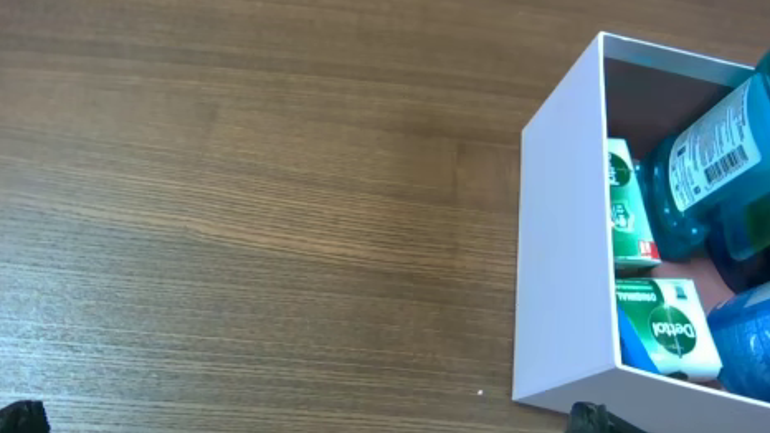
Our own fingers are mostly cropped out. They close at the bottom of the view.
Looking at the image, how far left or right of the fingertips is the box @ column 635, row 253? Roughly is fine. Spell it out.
Right: one hundred ninety-one millimetres.
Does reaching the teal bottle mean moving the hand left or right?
Right.
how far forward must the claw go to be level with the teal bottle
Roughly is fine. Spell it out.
One hundred eighty-nine millimetres.
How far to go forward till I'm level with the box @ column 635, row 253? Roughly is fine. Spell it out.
Two hundred five millimetres.
